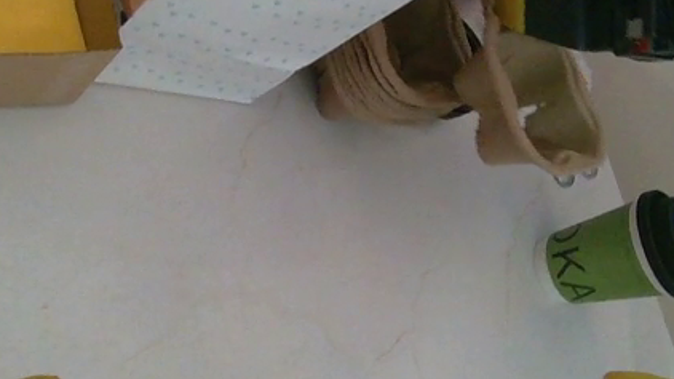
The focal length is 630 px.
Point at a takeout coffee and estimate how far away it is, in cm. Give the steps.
Location: (631, 250)
Opposite edges: (628, 203), (632, 297)
Size in pixels = √((632 - 628)² + (297 - 203)²) = 94 px
Physical size ≈ 7.6 cm
Distance = focal length × physical size / size in pixels = 630 × 7.6 / 94 = 50.9 cm
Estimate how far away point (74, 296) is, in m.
0.287
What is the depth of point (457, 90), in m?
0.372
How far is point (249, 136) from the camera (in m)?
0.390
